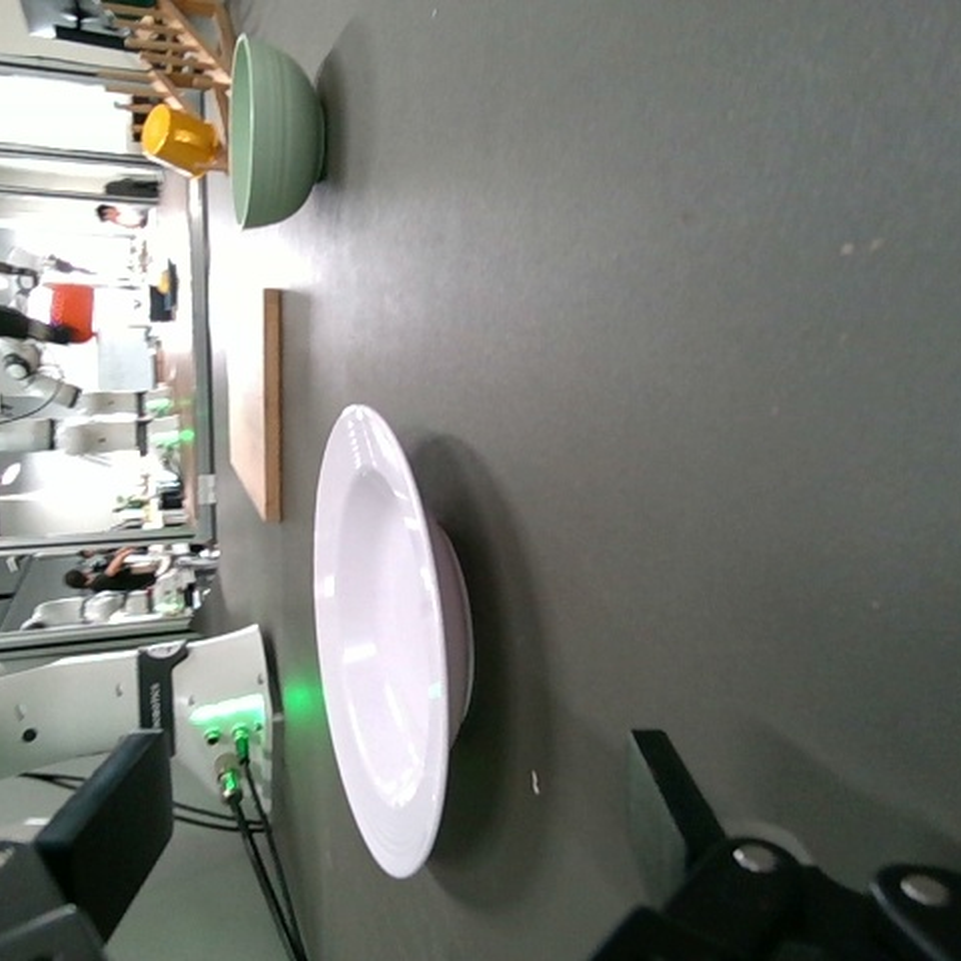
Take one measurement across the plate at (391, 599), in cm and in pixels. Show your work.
Actual size: about 18.9 cm
Opposite edges: (375, 413), (414, 872)
Size in the image = sqrt((414 - 375)^2 + (872 - 413)^2) = 461 px
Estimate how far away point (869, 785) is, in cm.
15.4
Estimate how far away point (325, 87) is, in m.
0.548
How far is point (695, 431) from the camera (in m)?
0.199
